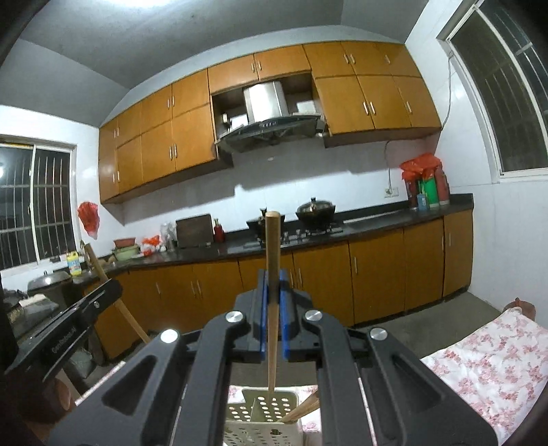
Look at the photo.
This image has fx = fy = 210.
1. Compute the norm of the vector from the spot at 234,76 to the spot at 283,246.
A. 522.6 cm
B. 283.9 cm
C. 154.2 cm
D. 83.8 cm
C.
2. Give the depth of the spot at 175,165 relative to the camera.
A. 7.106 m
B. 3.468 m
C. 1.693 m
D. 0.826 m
C.
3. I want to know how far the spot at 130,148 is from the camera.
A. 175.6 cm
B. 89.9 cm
A.
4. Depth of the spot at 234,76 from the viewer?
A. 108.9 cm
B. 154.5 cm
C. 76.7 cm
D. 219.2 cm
B.
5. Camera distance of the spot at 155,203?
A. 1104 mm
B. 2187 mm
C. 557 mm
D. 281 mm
B.
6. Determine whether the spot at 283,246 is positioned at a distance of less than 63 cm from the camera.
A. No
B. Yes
A.
